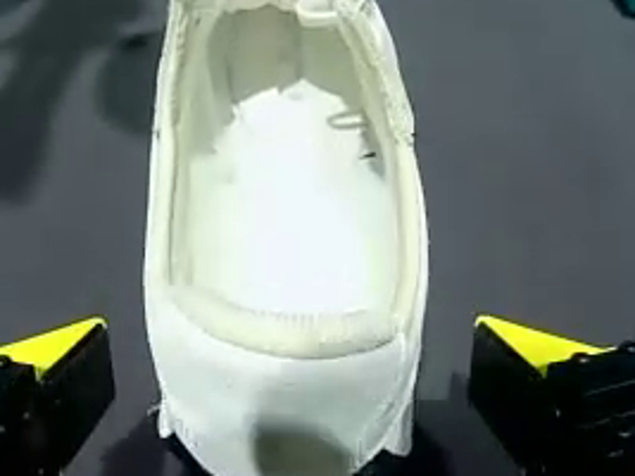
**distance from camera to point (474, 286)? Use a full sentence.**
Along the camera's viewing axis, point (474, 286) is 21.1 centimeters out.

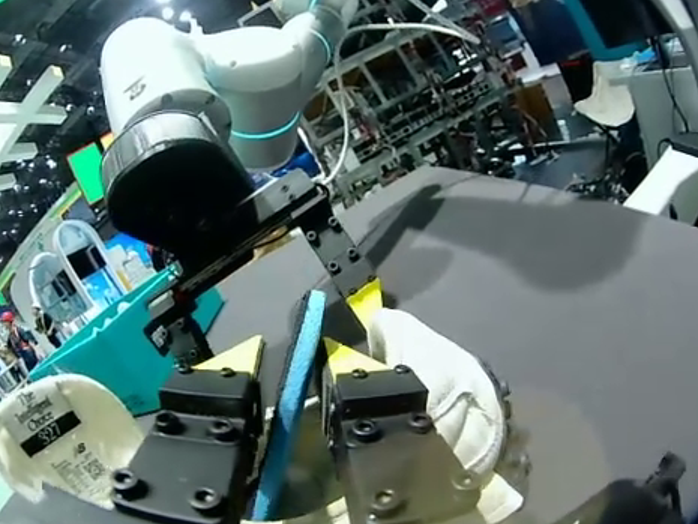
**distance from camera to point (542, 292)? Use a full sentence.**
Along the camera's viewing axis, point (542, 292) is 23.5 centimeters out.

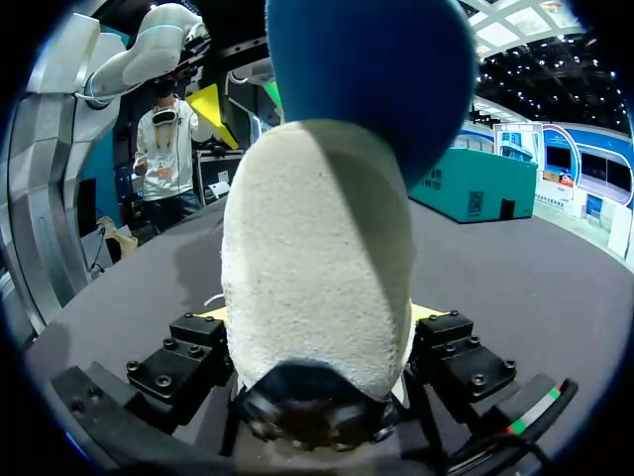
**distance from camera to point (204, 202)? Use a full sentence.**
Along the camera's viewing axis, point (204, 202) is 183.3 centimeters out.

